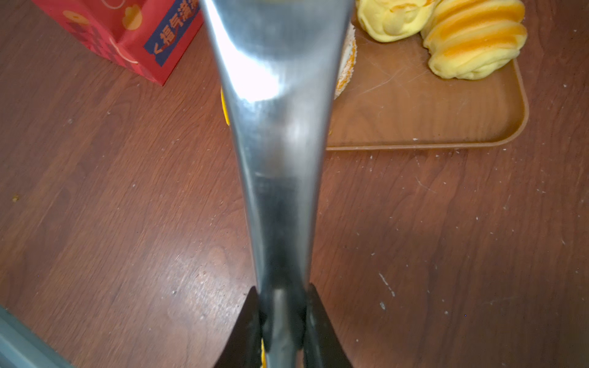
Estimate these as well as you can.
### What's the along-axis gap between the gripper tips and the brown tray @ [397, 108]? Use metres. Digits only.
0.141

### How far across, left or right, is the brown tray from the jaws? Use metres. Digits only. Positive means right.
+0.104

